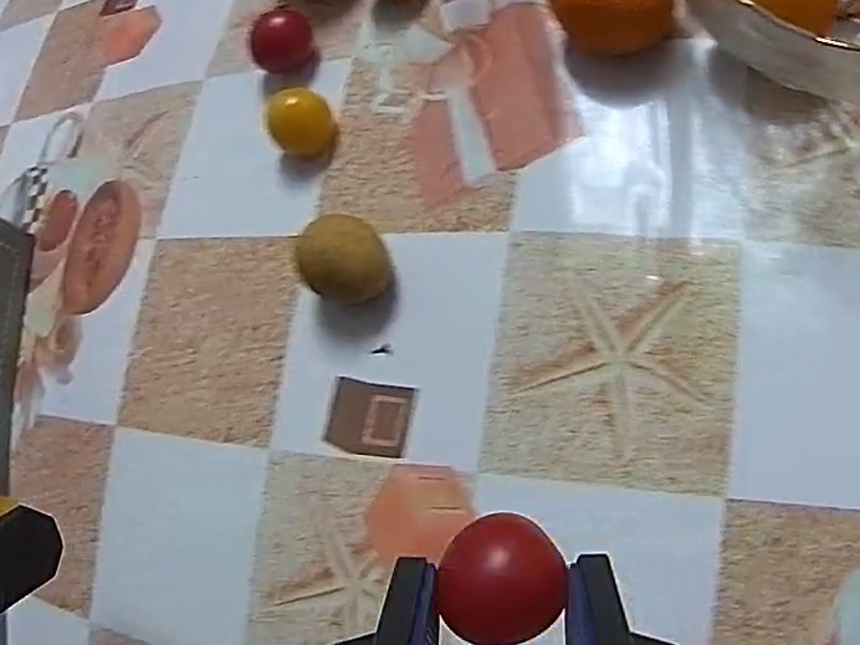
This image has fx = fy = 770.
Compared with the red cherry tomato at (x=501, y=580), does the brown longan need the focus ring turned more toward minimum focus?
no
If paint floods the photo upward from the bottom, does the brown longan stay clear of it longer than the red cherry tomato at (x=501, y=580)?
yes
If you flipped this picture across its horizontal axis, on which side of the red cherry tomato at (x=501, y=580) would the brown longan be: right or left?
left
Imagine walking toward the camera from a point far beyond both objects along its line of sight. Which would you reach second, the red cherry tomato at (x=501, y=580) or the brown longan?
the red cherry tomato
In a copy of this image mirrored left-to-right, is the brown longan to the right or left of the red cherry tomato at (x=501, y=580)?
right
